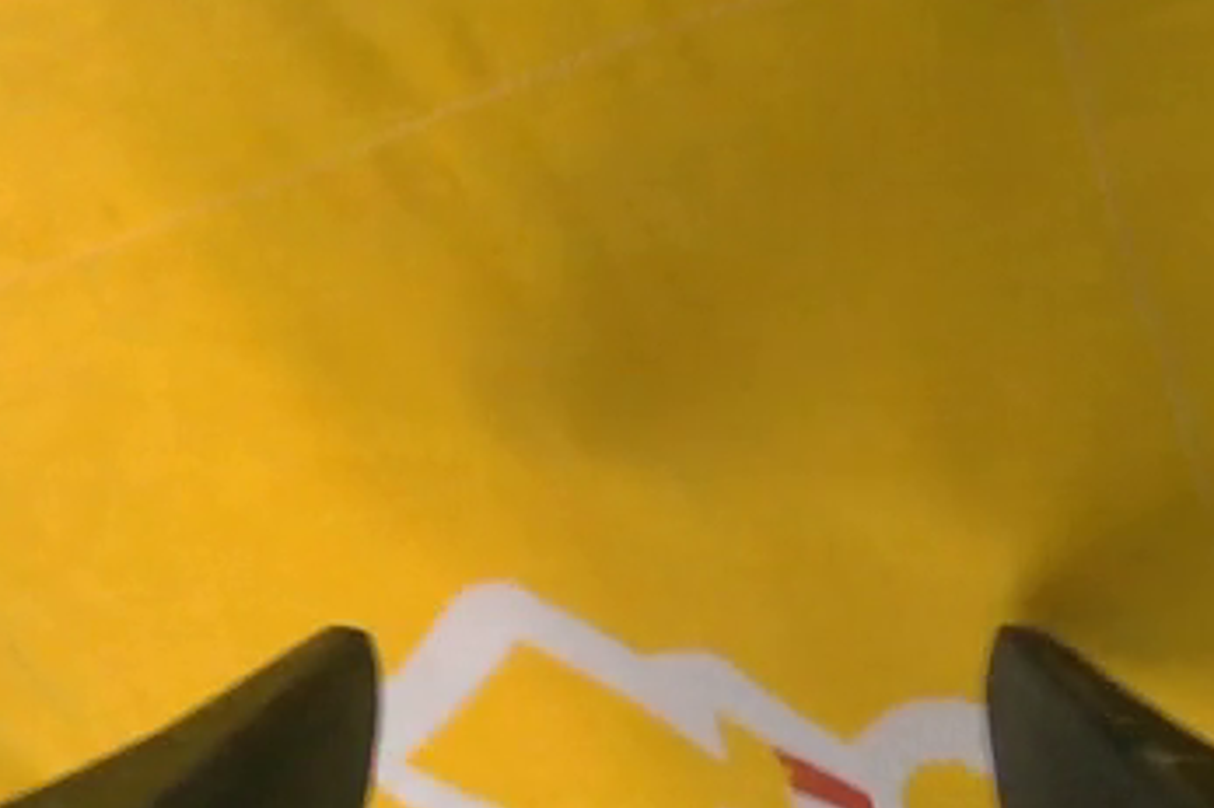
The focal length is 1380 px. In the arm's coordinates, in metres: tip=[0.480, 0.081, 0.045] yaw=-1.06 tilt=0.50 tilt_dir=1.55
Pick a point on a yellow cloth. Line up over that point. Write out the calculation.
Yellow cloth: pixel (753, 138)
Where the gripper would land: (739, 562)
Gap right in the picture ≈ 0.001 m
Gap up in the picture ≈ 0.053 m
Picture right, in the arm's axes = (cos(yaw), sin(yaw)) = (cos(-1.06), sin(-1.06)) = (0.489, -0.872)
Picture up, in the arm's axes = (-sin(yaw), cos(yaw)) = (0.872, 0.489)
Move = gap right * picture right + gap up * picture up = 0.001 * (0.489, -0.872) + 0.053 * (0.872, 0.489) = (0.047, 0.025) m
Goal = tip + move = (0.480, 0.081) + (0.047, 0.025) = (0.527, 0.106) m
Distance to move = sqrt(0.047^2 + 0.025^2) = 0.053 m
Already lined up (within 0.02 m)? 0.053 >= 0.02, so no
